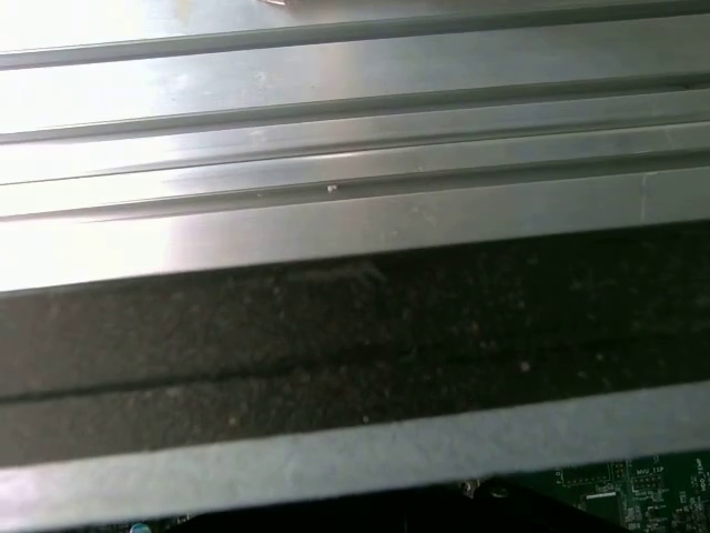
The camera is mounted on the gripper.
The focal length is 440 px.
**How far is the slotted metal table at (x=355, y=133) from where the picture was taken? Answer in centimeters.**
21.7

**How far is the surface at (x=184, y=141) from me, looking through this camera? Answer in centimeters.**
21.4

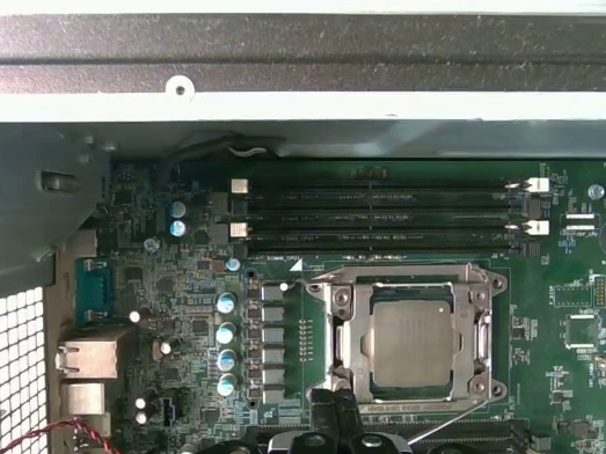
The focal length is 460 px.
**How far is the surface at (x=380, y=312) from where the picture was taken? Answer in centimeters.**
22.6

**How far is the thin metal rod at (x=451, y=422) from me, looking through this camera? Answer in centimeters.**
23.5

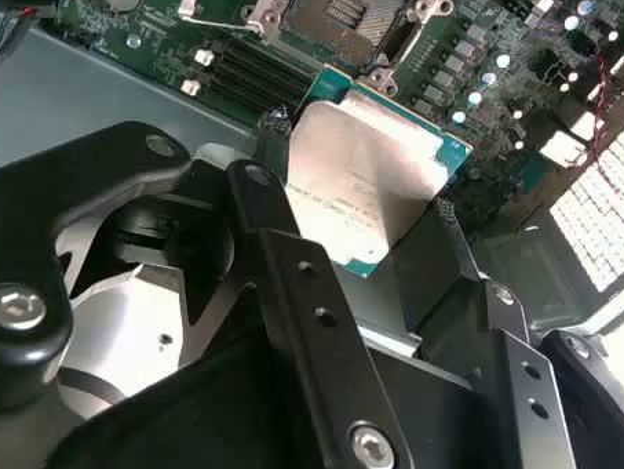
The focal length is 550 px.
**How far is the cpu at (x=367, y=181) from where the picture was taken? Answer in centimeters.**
16.0

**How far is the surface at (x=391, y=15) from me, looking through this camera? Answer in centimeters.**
29.9

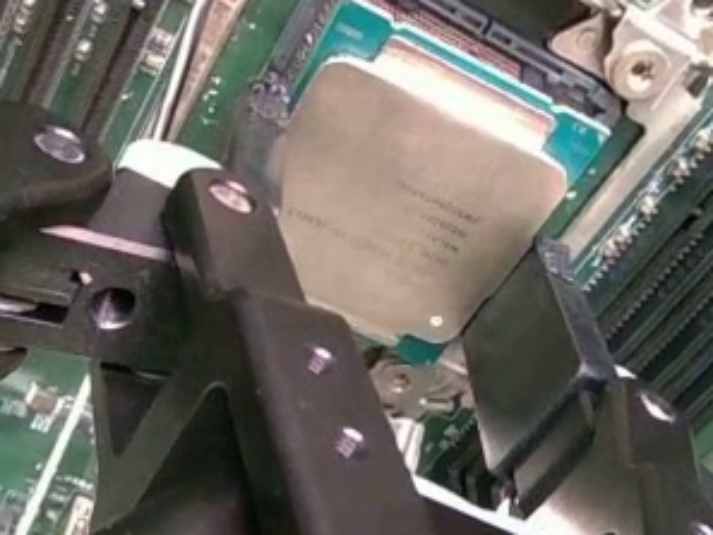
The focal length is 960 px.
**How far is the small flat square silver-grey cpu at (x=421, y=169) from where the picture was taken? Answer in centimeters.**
14.3

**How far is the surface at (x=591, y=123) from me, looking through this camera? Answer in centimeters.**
14.8

